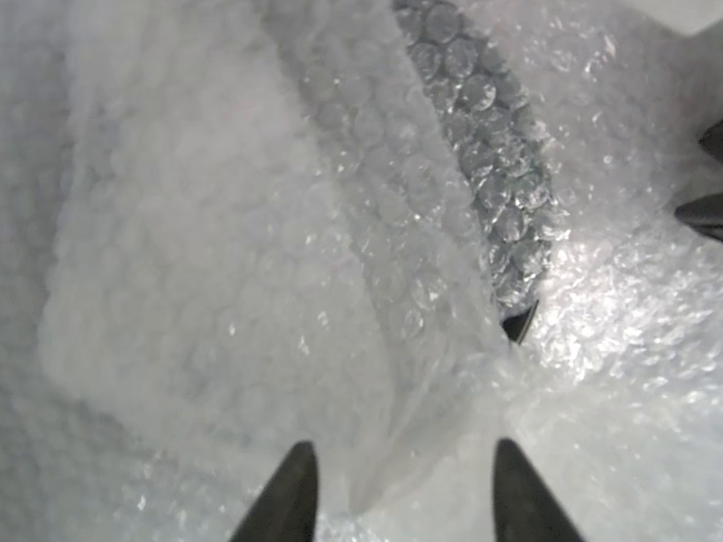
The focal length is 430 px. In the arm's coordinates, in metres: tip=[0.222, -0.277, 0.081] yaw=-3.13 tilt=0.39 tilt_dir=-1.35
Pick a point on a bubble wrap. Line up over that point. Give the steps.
Bubble wrap: at (111, 136)
Spot straight below the gripper: (403, 367)
Offset right in the picture ≈ -0.092 m
Offset up in the picture ≈ 0.075 m
Picture right, in the arm's axes = (cos(yaw), sin(yaw)) = (cos(-3.13), sin(-3.13)) = (-1.000, -0.012)
Picture up, in the arm's axes = (-sin(yaw), cos(yaw)) = (0.012, -1.000)
Move = offset right × picture right + offset up × picture up = -0.092 × (-1.000, -0.012) + 0.075 × (0.012, -1.000) = (0.093, -0.074) m
Goal = tip + move = (0.222, -0.277) + (0.093, -0.074) = (0.315, -0.351) m
Distance to move = √(0.093² + (-0.074)²) = 0.119 m
Lined up to begin with (within 0.02 m)? 0.119 ≥ 0.02, so no
